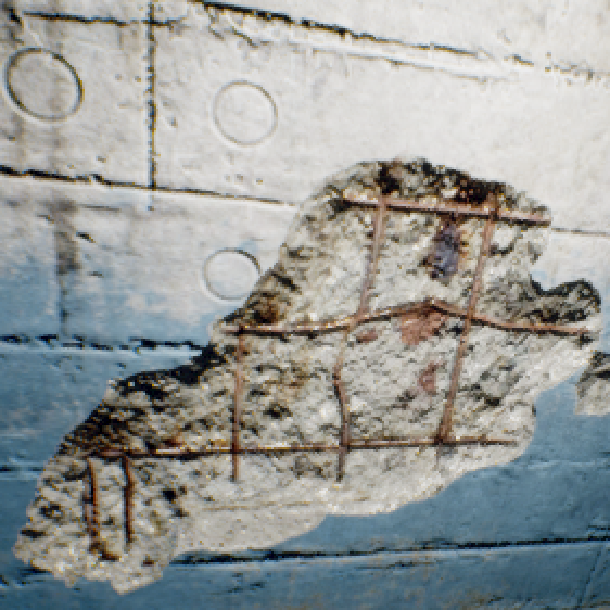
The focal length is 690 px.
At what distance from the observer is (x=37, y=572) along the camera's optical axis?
180 centimetres

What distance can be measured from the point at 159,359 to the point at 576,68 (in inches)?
41.9

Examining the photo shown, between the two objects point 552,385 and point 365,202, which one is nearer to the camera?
point 365,202

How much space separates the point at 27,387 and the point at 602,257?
1.29 m

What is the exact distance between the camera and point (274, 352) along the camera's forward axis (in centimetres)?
160

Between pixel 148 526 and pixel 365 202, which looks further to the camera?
pixel 148 526

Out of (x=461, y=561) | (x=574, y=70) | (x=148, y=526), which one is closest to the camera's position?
(x=574, y=70)

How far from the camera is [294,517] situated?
181 centimetres

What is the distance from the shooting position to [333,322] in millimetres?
1578

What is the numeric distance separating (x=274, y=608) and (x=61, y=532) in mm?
600

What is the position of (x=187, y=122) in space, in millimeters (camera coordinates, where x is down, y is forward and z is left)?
(-328, 1373, 195)

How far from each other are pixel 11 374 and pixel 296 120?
2.54 ft

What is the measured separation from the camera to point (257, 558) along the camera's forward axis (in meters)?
1.86

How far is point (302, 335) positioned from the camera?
1.58 m

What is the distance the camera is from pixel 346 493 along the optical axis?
70.8 inches

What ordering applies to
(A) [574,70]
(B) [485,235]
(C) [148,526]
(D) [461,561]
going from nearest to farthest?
(A) [574,70], (B) [485,235], (C) [148,526], (D) [461,561]

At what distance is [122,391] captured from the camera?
63.2 inches

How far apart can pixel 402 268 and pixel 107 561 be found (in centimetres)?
103

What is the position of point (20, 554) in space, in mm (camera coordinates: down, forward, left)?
(591, 1769, 638)

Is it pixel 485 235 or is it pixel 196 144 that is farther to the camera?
pixel 485 235

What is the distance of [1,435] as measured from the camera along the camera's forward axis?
162 centimetres

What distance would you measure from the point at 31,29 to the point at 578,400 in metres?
1.43

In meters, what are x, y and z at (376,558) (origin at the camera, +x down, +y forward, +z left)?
(0.72, 1.92, -0.21)
